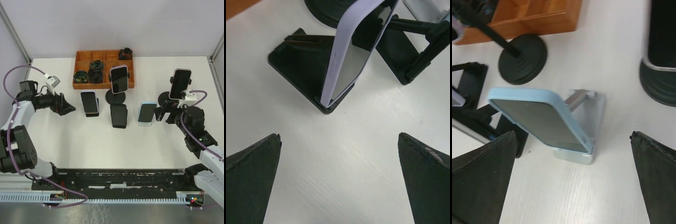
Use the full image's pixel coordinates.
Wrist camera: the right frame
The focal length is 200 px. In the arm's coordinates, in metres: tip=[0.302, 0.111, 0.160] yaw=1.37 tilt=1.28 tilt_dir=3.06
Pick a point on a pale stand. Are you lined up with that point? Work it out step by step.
Pale stand: pixel (591, 112)
Spot straight below the gripper: (615, 161)
Offset right in the picture ≈ -0.030 m
Offset up in the picture ≈ 0.076 m
Picture right, in the arm's axes = (cos(yaw), sin(yaw)) = (cos(1.37), sin(1.37)) = (0.199, 0.980)
Picture up, in the arm's axes = (-sin(yaw), cos(yaw)) = (-0.980, 0.199)
Move = offset right · picture right + offset up · picture up = -0.030 · (0.199, 0.980) + 0.076 · (-0.980, 0.199) = (-0.080, -0.014) m
New position = tip + move = (0.302, 0.111) + (-0.080, -0.014) = (0.222, 0.097) m
Length of the move = √((-0.080)² + (-0.014)²) = 0.081 m
Lined up (within 0.02 m)? 0.081 ≥ 0.02, so no
